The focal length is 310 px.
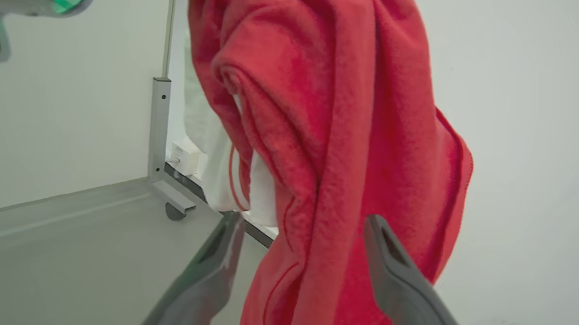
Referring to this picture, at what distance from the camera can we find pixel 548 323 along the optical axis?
490 mm

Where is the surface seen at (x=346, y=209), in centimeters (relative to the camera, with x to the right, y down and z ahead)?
(2.1, 1.8, 11.3)

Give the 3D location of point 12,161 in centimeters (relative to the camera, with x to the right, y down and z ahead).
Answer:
(-58.1, -0.1, 65.4)

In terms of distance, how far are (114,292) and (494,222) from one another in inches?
31.40

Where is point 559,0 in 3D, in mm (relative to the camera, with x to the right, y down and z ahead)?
(410, -250, 453)

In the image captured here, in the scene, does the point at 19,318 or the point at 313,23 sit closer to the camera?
the point at 313,23

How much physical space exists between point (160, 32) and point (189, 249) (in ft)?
1.848

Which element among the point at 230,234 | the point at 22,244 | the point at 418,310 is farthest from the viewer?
the point at 22,244

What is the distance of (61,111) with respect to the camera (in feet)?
2.301

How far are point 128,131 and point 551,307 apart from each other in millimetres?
1038

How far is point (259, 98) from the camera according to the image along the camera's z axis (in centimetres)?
10.7

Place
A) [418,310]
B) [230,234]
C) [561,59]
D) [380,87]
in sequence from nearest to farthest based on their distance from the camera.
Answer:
[418,310] < [230,234] < [380,87] < [561,59]

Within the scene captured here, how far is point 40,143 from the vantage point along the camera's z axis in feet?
2.264

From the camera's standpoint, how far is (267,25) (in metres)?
0.110

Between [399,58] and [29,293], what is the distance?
80.6 cm

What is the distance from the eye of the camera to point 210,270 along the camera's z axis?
0.269 ft

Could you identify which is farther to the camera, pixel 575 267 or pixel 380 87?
pixel 575 267

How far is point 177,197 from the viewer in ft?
2.955

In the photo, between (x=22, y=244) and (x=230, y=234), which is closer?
(x=230, y=234)

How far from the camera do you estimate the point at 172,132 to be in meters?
1.024

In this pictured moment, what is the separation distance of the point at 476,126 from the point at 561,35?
0.584 ft

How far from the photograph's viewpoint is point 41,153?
27.46 inches

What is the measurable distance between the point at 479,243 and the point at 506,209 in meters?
0.084
